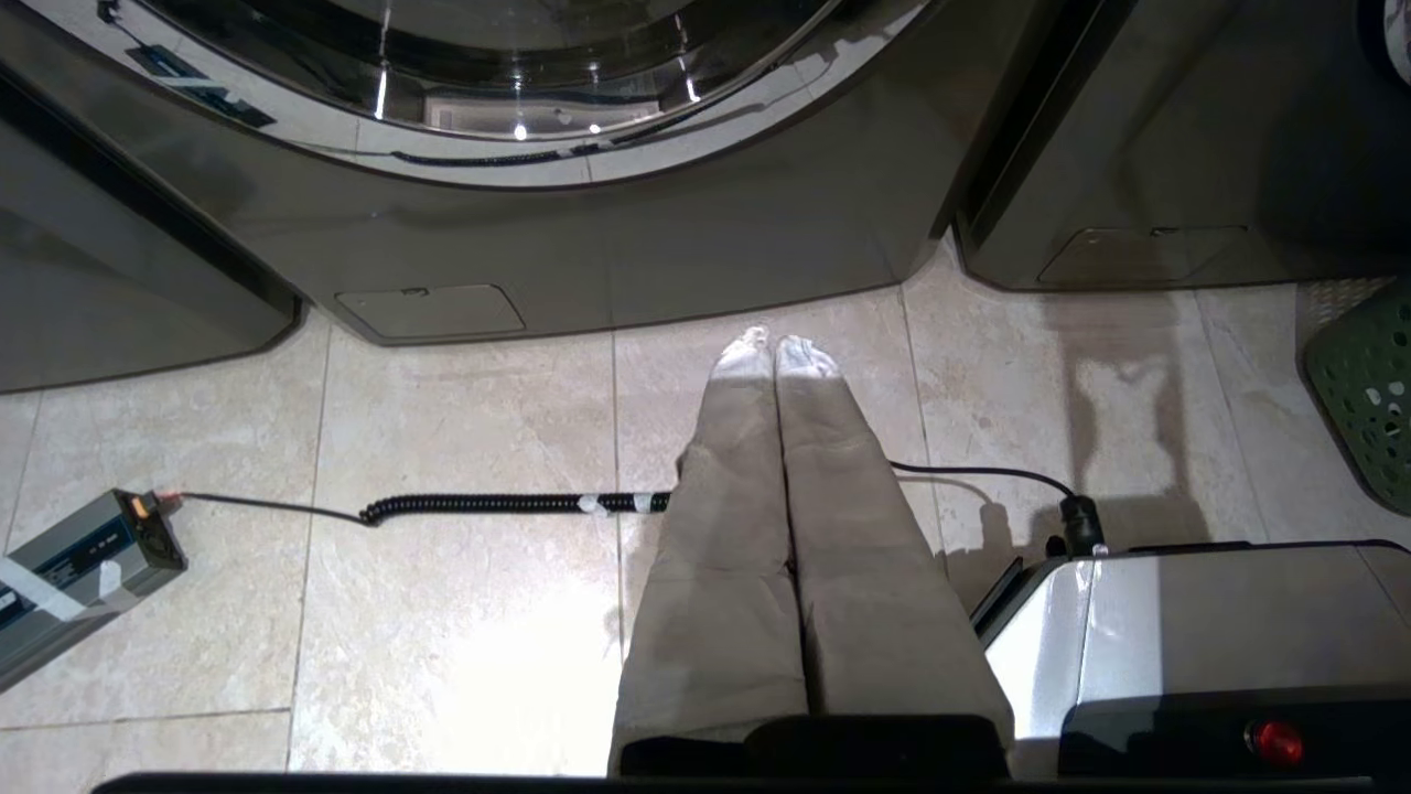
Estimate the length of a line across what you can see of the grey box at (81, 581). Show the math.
True size ≈ 11.4 cm
Edges: (47, 528), (107, 621)
Size in pixels = √((107 − 47)² + (621 − 528)²) = 111 px
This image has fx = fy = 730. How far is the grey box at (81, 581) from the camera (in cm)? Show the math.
Distance from the camera = focal length × true size / size in pixels = 730 × 11.4 / 111 = 75.0 cm
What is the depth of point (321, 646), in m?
0.74
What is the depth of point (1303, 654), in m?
0.47
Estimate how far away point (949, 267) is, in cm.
84.8
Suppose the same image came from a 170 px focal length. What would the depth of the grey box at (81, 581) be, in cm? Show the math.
Distance from the camera = focal length × true size / size in pixels = 170 × 11.4 / 111 = 17.5 cm
